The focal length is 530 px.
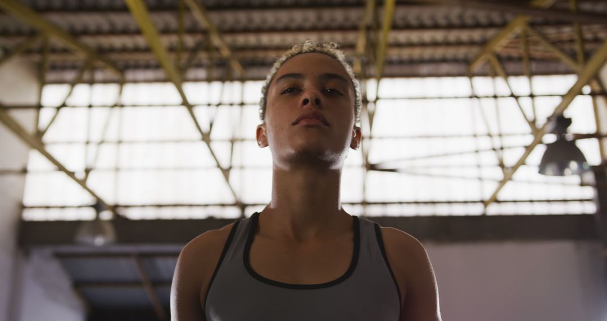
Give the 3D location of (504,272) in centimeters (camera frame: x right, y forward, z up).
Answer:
(380, 1005, -210)

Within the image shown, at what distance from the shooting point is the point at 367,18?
8375mm

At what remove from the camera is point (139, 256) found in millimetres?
11008

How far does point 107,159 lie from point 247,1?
4.54 metres

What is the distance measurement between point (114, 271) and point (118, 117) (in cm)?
328

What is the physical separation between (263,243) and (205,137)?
6603 millimetres

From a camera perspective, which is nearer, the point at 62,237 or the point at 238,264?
the point at 238,264

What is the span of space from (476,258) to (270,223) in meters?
9.39

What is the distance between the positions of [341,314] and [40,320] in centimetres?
1161

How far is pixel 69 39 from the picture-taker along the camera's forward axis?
30.3 ft

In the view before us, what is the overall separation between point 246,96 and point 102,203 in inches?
158

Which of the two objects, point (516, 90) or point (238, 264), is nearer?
point (238, 264)

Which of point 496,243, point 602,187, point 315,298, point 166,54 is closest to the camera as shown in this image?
point 315,298

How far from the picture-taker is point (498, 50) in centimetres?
1026

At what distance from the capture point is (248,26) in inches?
395

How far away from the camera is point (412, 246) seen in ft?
4.64

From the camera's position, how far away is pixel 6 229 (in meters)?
10.4

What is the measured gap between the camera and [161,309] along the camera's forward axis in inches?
451

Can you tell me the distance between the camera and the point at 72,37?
9648 mm

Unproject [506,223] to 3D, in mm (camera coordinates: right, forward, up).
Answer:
(3851, 10117, -1188)

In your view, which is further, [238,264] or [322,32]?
[322,32]

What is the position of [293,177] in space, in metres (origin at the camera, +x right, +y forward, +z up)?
(-0.03, 1.44, -0.05)

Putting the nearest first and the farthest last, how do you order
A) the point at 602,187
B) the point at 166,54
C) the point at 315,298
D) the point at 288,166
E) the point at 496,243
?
the point at 315,298 → the point at 288,166 → the point at 166,54 → the point at 602,187 → the point at 496,243
